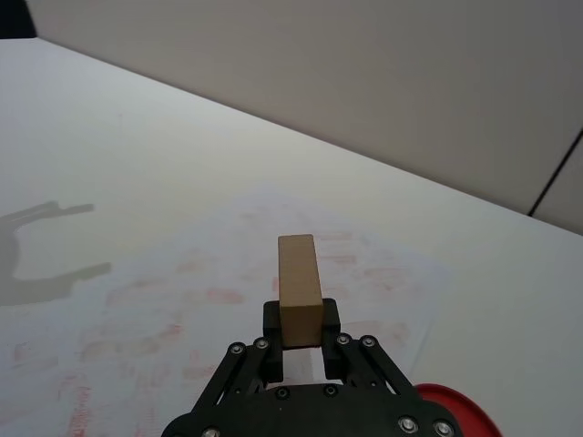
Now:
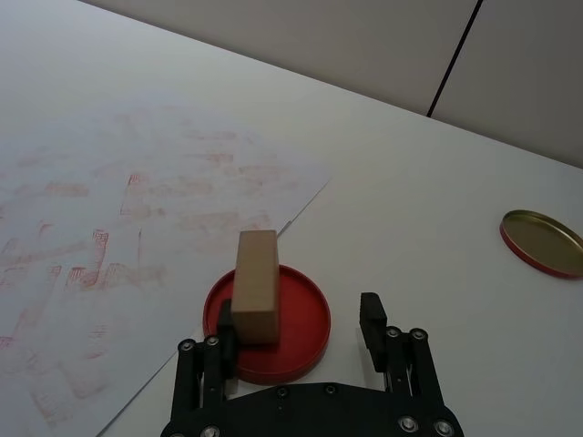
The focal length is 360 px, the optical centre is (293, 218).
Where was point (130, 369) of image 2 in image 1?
out of view
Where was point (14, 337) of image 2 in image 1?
out of view
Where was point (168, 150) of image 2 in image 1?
hidden
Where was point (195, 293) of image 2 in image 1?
hidden
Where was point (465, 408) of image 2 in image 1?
out of view
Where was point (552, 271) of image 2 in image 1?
out of view
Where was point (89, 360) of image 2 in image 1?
out of view
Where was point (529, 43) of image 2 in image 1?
out of view
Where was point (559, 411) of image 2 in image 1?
out of view
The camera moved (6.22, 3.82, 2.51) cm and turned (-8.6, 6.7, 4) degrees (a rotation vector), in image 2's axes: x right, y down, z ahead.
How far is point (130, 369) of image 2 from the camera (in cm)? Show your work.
Match in image 1: out of view, so can't triangulate
Depth ≈ 16.8 cm
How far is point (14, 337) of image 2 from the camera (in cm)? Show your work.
Match in image 1: out of view, so can't triangulate
Depth ≈ 17.0 cm
